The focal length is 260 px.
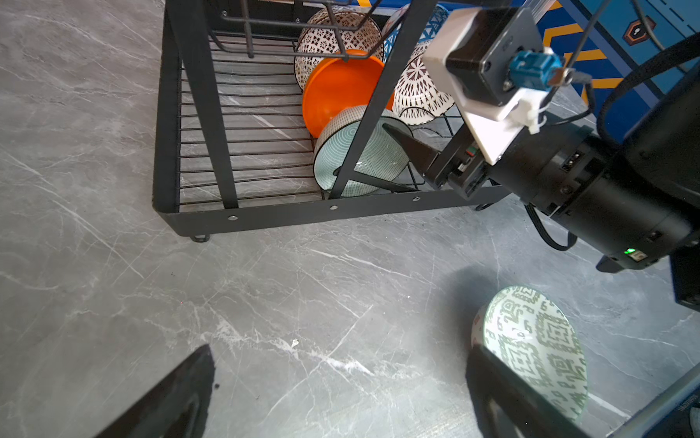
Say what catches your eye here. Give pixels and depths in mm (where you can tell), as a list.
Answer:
- black wire dish rack [261,219]
- mint bowl [384,153]
- grey-green patterned bowl [536,350]: 310 mm

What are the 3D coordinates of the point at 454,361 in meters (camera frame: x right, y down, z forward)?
(0.116, 0.148, 0.301)

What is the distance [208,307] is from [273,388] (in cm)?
9.5

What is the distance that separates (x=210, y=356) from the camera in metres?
0.09

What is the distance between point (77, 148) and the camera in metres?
0.27

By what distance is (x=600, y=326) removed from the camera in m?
0.37

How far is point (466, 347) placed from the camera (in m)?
0.31

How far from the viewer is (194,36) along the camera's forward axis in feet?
0.33

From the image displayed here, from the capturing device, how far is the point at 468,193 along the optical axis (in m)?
0.23

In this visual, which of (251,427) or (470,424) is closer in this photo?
(251,427)

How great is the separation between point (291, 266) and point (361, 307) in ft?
0.29

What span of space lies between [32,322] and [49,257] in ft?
0.17

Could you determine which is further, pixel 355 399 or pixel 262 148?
pixel 262 148

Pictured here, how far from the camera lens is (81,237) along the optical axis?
0.805 ft

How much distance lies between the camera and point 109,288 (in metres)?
0.24

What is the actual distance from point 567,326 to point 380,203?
0.772 feet

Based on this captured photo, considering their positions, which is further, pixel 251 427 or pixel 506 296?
pixel 506 296

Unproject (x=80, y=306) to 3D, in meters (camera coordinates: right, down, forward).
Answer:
(-0.241, 0.073, 0.228)
